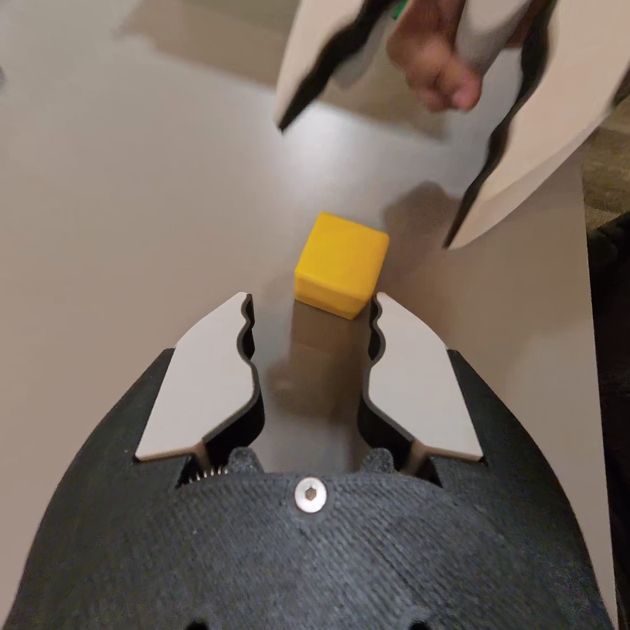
The depth at the yellow cube at (339, 264) is 13.5 cm.
In camera coordinates, the grey table at (136, 204) has a depth of 18.1 cm.
Seen from the camera, the surface at (184, 285) lies at a depth of 16.8 cm.
From the yellow cube at (339, 264) to the grey table at (136, 204) it is 15.1 cm.
The photo places the surface at (561, 362) at a depth of 17.5 cm.
